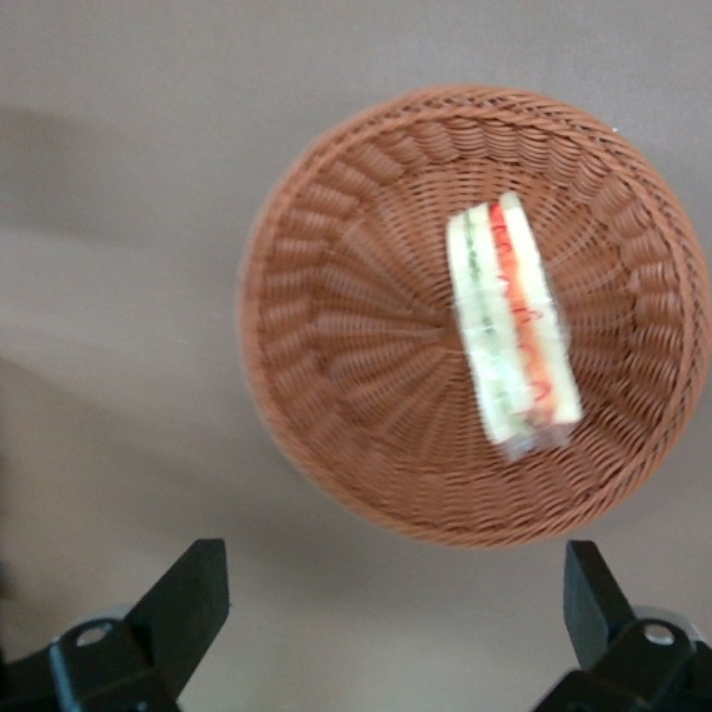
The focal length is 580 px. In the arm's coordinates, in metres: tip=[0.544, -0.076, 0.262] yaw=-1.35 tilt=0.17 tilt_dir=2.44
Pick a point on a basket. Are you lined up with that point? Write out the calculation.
Basket: at (355, 359)
Spot straight below the gripper: (469, 347)
Gap right in the picture ≈ -0.084 m
Gap up in the picture ≈ -0.012 m
Picture right, in the arm's axes = (cos(yaw), sin(yaw)) = (cos(-1.35), sin(-1.35)) = (0.219, -0.976)
Picture up, in the arm's axes = (-sin(yaw), cos(yaw)) = (0.976, 0.219)
Move = gap right × picture right + gap up × picture up = -0.084 × (0.219, -0.976) + (-0.012) × (0.976, 0.219) = (-0.030, 0.079) m
Goal = tip + move = (0.544, -0.076) + (-0.030, 0.079) = (0.514, 0.003) m
Distance to move = √((-0.030)² + 0.079²) = 0.085 m
Lined up (within 0.02 m)? 0.085 ≥ 0.02, so no
